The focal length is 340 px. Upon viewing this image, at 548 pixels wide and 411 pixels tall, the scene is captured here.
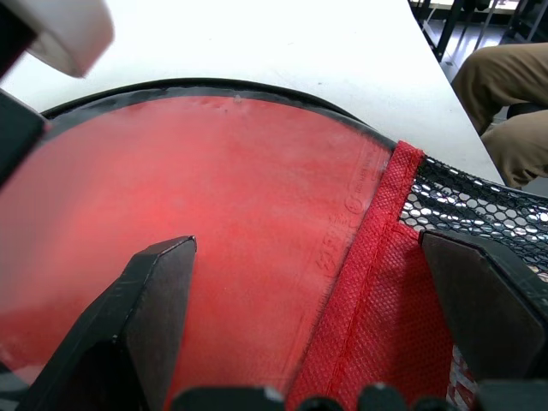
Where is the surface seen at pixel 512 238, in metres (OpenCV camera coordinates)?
(0.081, 0.011, 0.113)

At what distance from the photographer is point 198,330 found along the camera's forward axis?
9.4 centimetres

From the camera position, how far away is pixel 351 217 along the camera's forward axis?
11.9cm

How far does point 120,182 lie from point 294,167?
0.07 metres

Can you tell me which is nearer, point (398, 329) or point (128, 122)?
point (398, 329)

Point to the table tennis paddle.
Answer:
(188, 230)

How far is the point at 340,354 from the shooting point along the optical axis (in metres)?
0.09

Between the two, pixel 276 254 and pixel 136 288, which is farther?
pixel 276 254

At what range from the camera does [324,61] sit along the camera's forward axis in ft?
0.83

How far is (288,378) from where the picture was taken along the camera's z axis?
0.09 metres

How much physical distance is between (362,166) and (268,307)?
67mm

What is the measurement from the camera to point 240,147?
14.5 cm

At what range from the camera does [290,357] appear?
0.09 metres

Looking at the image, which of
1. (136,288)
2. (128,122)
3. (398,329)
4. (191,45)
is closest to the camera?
(136,288)

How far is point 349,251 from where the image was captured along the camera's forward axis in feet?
0.36

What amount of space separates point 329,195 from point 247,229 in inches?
1.30

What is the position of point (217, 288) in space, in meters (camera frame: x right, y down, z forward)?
(-0.017, 0.025, 0.103)

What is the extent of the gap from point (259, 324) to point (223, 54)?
0.22 metres
